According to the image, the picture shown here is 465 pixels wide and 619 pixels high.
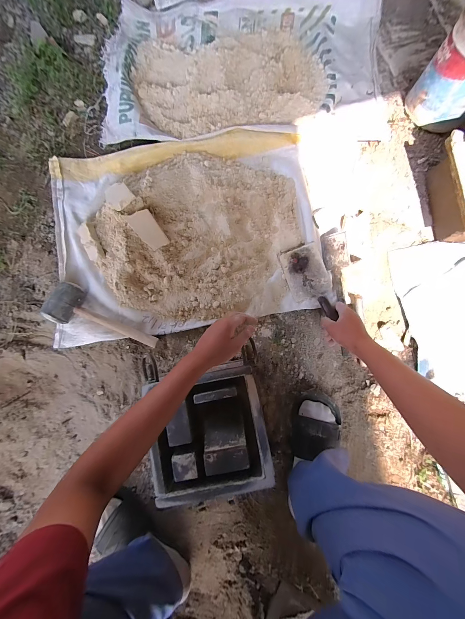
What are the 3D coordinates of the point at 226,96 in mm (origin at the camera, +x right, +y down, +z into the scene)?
(-17, -600, 676)

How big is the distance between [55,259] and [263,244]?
1.880 feet

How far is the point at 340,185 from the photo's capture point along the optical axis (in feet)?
2.233

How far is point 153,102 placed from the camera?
71.6 centimetres

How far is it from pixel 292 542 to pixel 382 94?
1.241 meters

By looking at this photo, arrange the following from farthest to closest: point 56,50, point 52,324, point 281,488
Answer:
point 56,50
point 52,324
point 281,488

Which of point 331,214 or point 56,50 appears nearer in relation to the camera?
point 331,214

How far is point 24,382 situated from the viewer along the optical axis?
2.126ft

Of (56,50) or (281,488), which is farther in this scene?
(56,50)

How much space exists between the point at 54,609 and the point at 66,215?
75.2 cm

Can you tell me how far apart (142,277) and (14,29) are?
94.8cm

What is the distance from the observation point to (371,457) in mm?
595

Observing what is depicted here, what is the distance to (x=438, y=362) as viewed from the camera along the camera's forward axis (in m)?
0.604

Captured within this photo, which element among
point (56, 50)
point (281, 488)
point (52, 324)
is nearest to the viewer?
point (281, 488)

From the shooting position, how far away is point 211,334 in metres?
0.466

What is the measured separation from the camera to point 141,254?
642 mm

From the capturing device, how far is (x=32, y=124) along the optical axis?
0.735 m

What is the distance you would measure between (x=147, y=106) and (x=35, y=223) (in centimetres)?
47.5

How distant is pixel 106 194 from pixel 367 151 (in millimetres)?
743

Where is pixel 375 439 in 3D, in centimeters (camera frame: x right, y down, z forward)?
(35.6, 32.5, 60.0)

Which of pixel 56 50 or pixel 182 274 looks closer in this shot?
pixel 182 274

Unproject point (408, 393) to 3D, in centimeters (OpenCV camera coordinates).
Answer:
(27.1, 13.0, 37.1)

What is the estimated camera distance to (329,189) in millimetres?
680
